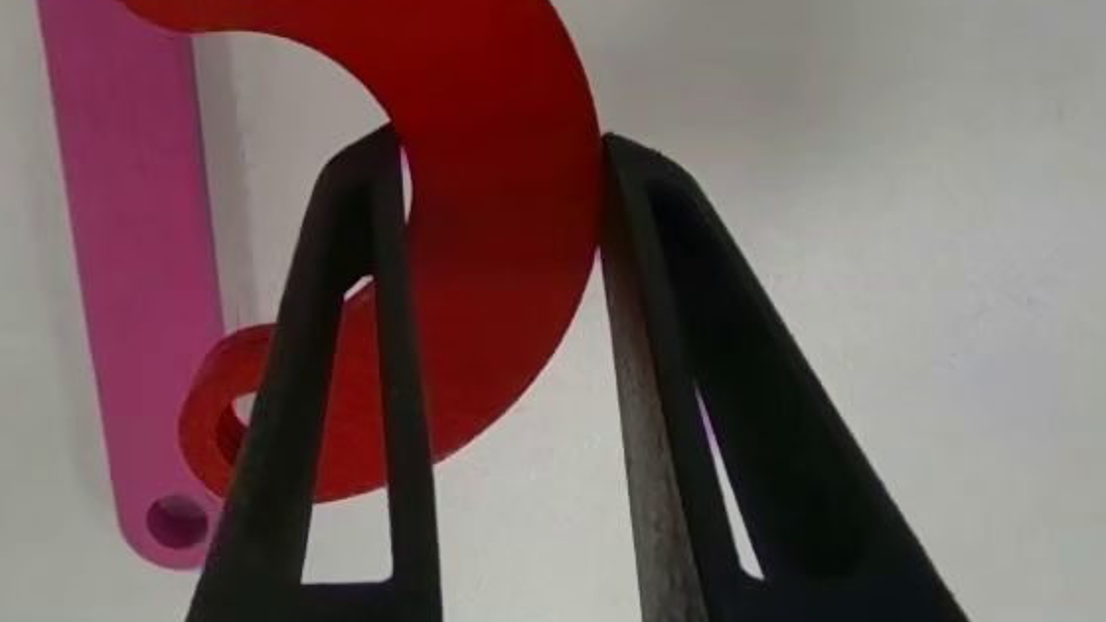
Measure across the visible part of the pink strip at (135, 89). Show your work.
Physical span ~ 2.0 cm
Endpoints: (52, 101), (197, 82)
Apparent span = sqrt((197 - 52)**2 + (101 - 82)**2) = 146 px
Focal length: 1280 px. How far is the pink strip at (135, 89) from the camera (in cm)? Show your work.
Distance from the camera = focal length * physical span / apparent span = 1280 * 2.0 / 146 = 17.5 cm
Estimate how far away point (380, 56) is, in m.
0.12
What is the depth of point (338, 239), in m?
0.11
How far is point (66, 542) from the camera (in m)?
0.20
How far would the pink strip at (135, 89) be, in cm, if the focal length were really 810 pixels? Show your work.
Distance from the camera = focal length * physical span / apparent span = 810 * 2.0 / 146 = 11.1 cm
